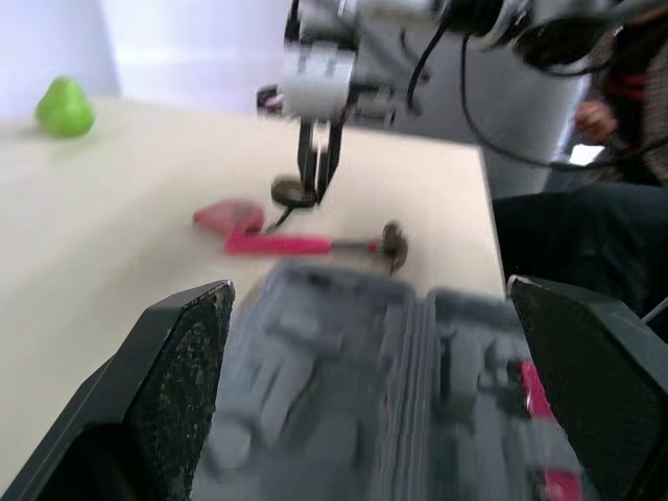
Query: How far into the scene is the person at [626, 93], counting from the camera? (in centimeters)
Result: 84.0 cm
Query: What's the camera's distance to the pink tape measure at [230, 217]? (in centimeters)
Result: 42.3 cm
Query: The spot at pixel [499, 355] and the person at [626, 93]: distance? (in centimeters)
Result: 84.5 cm
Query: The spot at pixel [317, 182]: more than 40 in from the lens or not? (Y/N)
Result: N
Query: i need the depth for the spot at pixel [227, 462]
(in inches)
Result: 8.0 in
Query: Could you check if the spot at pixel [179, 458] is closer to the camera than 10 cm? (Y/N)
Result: Y
